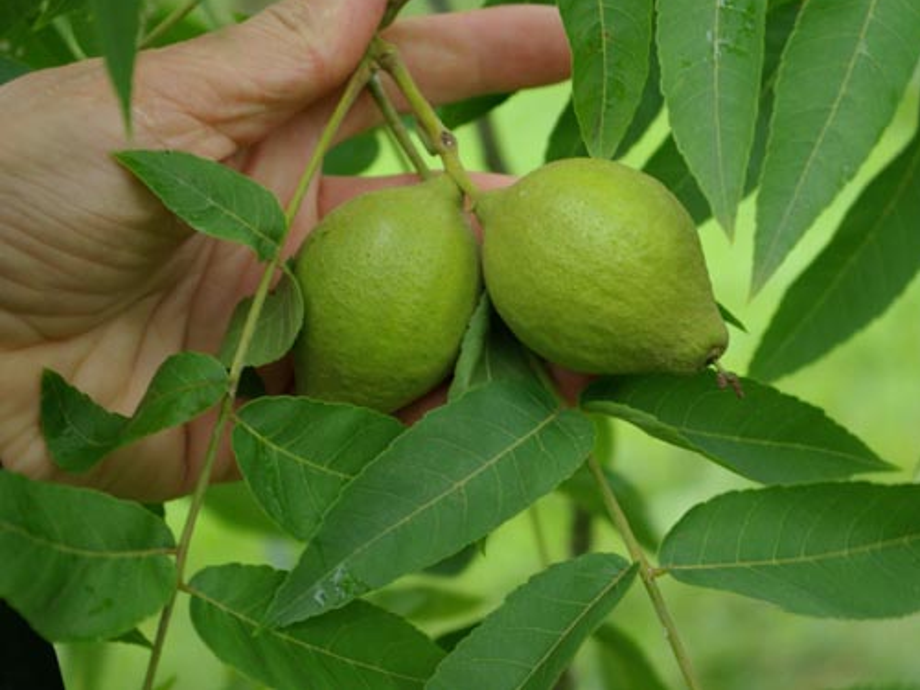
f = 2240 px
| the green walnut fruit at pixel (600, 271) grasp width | 4.4 cm |
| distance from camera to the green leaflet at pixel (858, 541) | 46.1 cm |
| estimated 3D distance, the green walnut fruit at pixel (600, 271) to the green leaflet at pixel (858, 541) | 7.8 cm |
